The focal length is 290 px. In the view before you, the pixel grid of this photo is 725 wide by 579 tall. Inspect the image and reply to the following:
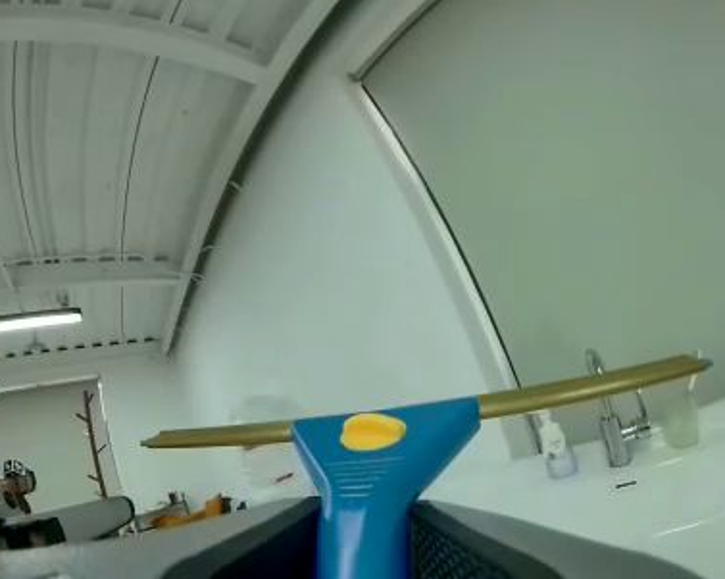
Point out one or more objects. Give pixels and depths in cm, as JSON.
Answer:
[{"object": "squeegee", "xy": [370, 451], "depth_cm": 9.7}]

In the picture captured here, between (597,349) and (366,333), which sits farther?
(366,333)

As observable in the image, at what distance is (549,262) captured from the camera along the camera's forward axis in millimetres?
739

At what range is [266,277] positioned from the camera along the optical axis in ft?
5.221

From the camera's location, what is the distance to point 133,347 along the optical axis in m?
3.465

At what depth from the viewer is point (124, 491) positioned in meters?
2.498

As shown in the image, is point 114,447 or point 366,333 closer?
point 366,333

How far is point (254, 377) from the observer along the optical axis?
1719 mm

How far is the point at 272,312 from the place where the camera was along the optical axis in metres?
1.543

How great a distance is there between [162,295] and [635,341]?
3634 mm

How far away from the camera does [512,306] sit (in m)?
0.803

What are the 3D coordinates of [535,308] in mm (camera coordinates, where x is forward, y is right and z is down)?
(754, 489, 37)

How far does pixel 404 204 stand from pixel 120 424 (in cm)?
433.1

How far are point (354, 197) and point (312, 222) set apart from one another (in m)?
0.267

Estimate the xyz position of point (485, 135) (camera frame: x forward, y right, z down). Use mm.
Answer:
(893, 388, -515)

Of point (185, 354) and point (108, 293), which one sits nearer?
point (108, 293)

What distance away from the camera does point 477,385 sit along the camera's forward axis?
714 millimetres

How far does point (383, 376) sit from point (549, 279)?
0.603 meters
